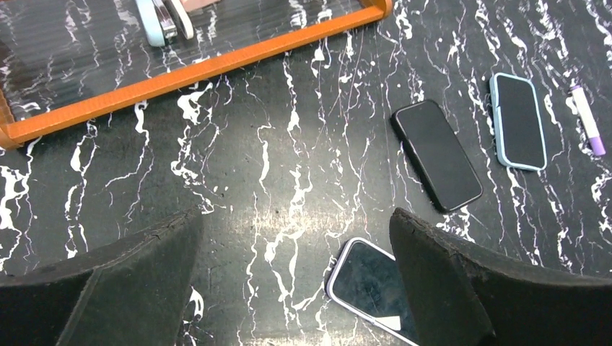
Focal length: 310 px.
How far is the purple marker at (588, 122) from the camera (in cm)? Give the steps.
True span ≈ 12.3 cm
Opposite edges: (574, 86), (601, 155)
Apparent span = √((601 − 574)² + (155 − 86)²) = 74 px
Distance from the camera = focal length × true span / apparent span = 310 × 12.3 / 74 = 51.5 cm
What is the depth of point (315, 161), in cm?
38.2
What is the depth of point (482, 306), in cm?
7.4
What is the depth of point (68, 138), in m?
0.327
